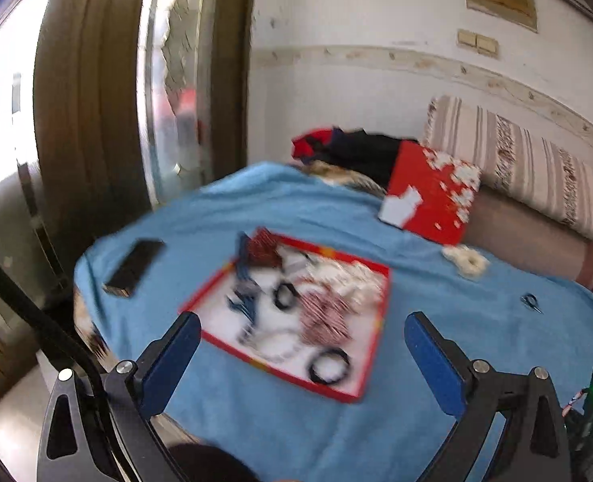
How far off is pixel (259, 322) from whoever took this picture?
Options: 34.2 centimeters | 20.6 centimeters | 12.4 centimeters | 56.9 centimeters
34.2 centimeters
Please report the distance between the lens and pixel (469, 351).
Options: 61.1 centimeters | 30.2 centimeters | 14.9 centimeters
30.2 centimeters
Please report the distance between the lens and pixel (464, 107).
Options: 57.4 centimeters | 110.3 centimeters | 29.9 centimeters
57.4 centimeters
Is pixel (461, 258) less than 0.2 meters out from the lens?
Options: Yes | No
No
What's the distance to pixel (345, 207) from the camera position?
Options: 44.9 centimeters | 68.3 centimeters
68.3 centimeters
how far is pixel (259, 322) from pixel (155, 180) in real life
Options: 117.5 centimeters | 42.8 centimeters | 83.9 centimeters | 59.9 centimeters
83.9 centimeters
